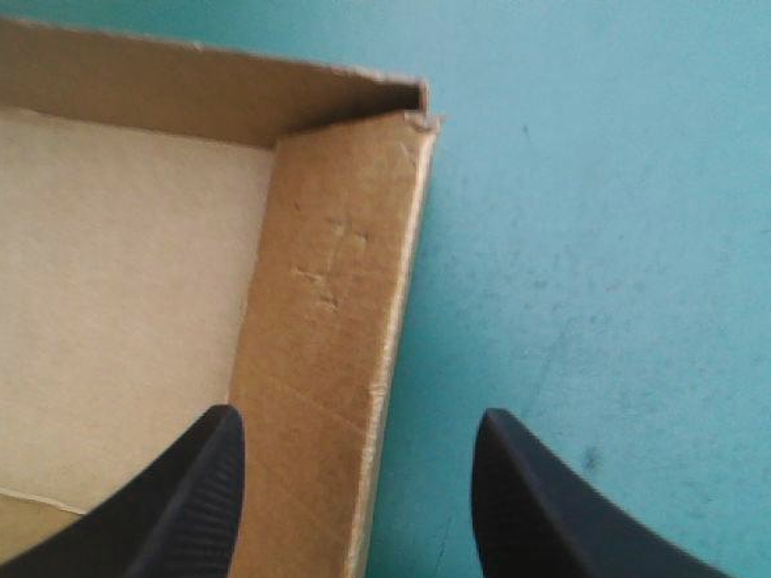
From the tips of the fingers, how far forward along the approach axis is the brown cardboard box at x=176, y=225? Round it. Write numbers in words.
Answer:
seventeen centimetres
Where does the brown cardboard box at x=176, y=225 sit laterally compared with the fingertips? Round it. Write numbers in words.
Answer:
left: eight centimetres
